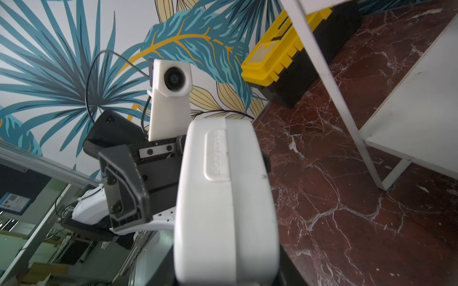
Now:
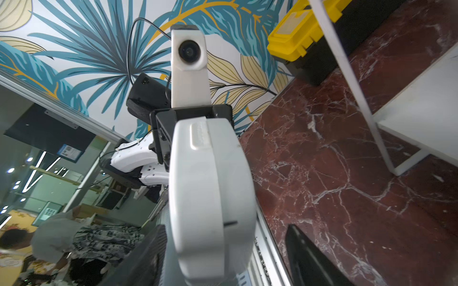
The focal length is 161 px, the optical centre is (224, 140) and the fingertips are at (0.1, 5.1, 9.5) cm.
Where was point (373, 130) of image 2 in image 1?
[360, 146]
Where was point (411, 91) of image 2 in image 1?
[388, 106]
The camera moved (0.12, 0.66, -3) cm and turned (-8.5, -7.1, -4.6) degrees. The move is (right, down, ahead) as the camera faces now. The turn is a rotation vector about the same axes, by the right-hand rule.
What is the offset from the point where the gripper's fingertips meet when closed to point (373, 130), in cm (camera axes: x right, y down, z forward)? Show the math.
Match in image 1: (360, 146)
Lens distortion: small
Without the rotation = (360, 146) rotated by (8.5, 7.1, 4.6) degrees = (398, 134)
Parallax in x = 398 - 373 = 25 px
Pixels from centre = 398 - 224 = 174 px
Depth = (focal length * move right - pixels from centre * move ahead) / parallax = (161 * 0.12 - 174 * (-3)) / 25 = (19.32 - (-522)) / 25 = 541.32 / 25 = 21.7 cm
Right of the camera = (x - centre x) * depth / focal length = (373 - 224) * 21.7 / 161 = 20.1 cm
Down from the camera = (y - centre y) * depth / focal length = (130 - 140) * 21.7 / 161 = -1.3 cm
From the fingertips = (right, down, depth) - fingertips = (20.1, -1.3, 21.7) - (0.1, 5.1, 9.5) = (20.0, -6.4, 12.2) cm
Between the fingers? no
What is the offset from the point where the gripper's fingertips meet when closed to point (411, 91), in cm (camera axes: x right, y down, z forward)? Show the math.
Match in image 1: (388, 106)
Lens distortion: small
Without the rotation = (388, 106) rotated by (8.5, 7.1, 4.6) degrees = (447, 90)
Parallax in x = 447 - 411 = 36 px
Pixels from centre = 447 - 224 = 223 px
Depth = (focal length * move right - pixels from centre * move ahead) / parallax = (161 * 0.12 - 223 * (-3)) / 36 = (19.32 - (-669)) / 36 = 688.32 / 36 = 19.1 cm
Right of the camera ~ 22.2 cm
Down from the camera ~ -5.5 cm
From the fingertips = (right, down, depth) - fingertips = (22.2, -5.5, 19.1) - (0.1, 5.1, 9.5) = (22.1, -10.6, 9.6) cm
Between the fingers? no
